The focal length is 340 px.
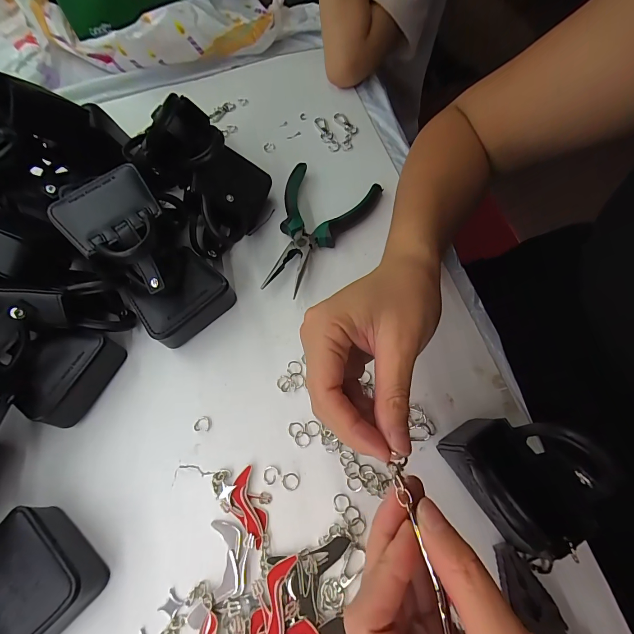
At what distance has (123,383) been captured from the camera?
0.962 feet

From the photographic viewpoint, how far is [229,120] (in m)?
0.42

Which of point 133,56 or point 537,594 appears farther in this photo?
point 133,56

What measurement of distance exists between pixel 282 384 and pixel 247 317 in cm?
7.3

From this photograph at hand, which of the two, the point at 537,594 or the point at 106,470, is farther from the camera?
the point at 106,470

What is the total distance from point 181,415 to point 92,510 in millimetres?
89

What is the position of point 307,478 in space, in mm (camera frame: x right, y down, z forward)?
(-7, 120, 250)

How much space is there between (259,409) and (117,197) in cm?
20.4

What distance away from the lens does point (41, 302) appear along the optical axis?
26.4cm

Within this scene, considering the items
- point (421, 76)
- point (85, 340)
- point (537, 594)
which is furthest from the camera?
point (421, 76)

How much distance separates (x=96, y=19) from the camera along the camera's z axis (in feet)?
1.56

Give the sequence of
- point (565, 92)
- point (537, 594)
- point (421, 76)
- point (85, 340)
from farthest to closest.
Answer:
point (421, 76) > point (85, 340) > point (565, 92) > point (537, 594)

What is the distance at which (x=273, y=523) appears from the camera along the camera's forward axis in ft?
0.79

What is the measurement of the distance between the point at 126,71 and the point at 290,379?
50.5 cm

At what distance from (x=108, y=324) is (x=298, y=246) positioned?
181mm

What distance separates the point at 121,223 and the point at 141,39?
0.32 metres

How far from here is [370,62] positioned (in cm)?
43.1

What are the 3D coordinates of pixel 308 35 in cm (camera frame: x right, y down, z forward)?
(-1.2, -40.6, 48.6)

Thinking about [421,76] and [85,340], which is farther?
[421,76]

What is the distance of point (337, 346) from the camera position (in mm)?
175

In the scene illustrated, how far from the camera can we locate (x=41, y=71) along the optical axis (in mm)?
463

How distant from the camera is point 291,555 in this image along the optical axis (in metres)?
0.23

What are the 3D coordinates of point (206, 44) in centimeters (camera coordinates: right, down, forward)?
(-14.7, -36.3, 44.9)
